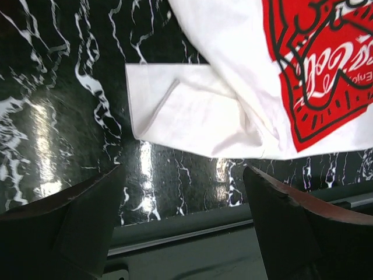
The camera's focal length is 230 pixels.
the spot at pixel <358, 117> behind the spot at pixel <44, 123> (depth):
17.0 cm
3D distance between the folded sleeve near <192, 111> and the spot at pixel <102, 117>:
11.0 cm
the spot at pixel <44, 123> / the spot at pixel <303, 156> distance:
38.2 cm
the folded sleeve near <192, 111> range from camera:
29.5 cm
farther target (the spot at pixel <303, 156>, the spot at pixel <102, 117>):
the spot at pixel <303, 156>
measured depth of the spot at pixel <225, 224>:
35.0 cm
